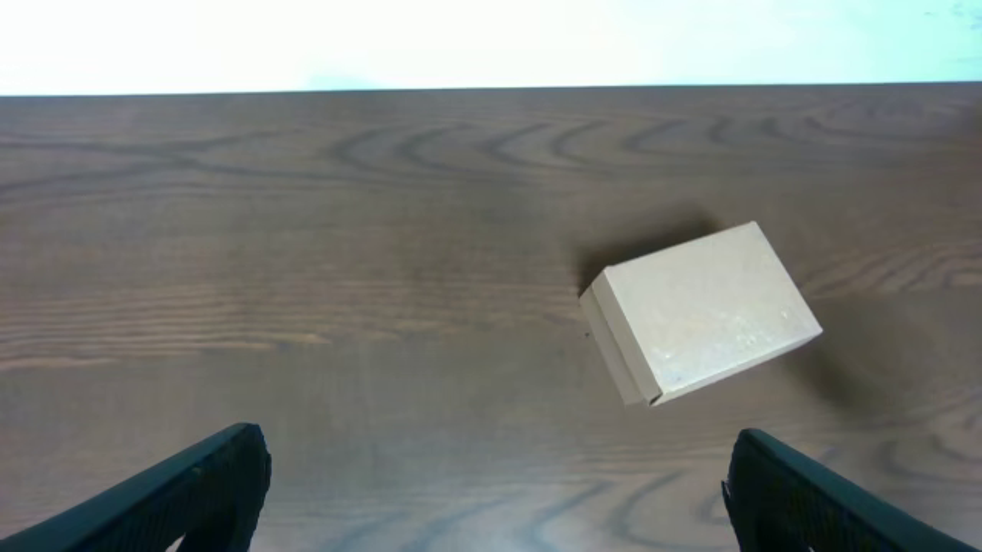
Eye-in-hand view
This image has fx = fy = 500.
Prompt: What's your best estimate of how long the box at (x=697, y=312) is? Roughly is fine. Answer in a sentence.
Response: The actual length of the box at (x=697, y=312) is close to 9 in.

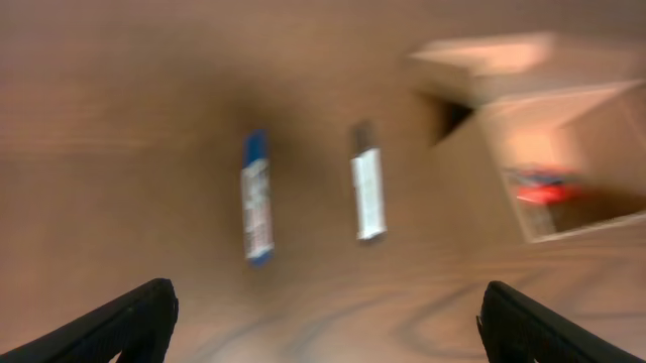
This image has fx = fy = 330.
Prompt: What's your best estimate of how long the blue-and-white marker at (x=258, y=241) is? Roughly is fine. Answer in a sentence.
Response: The actual length of the blue-and-white marker at (x=258, y=241) is close to 6 in.

